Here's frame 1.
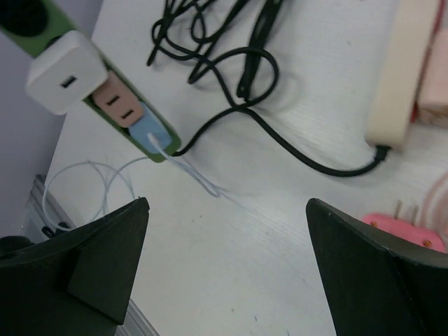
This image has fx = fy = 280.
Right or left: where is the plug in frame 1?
left
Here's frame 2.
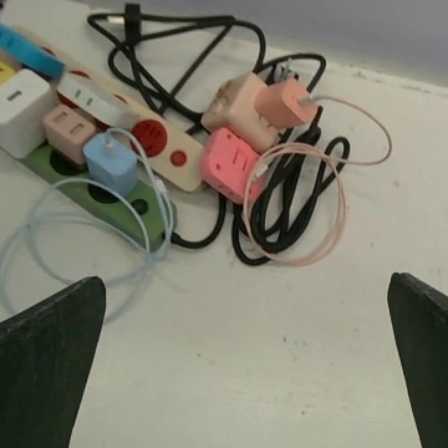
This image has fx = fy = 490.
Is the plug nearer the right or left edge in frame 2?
left
